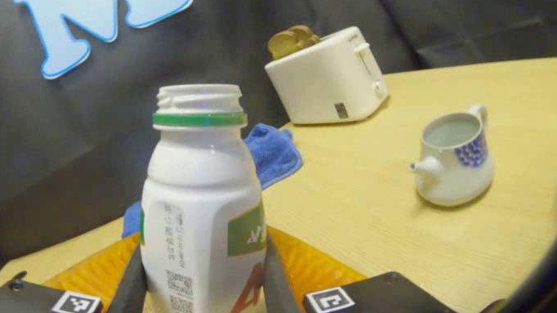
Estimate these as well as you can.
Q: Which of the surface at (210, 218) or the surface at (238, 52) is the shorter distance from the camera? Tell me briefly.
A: The surface at (210, 218).
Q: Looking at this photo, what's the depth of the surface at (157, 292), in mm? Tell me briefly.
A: Around 99 mm.
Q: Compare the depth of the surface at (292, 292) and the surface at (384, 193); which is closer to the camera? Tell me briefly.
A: Going with the surface at (292, 292).
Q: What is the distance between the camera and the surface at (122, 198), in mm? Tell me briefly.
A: Close to 459 mm.
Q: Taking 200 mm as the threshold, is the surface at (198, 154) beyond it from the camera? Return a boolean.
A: False
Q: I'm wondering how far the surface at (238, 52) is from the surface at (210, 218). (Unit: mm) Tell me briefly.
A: Close to 502 mm.
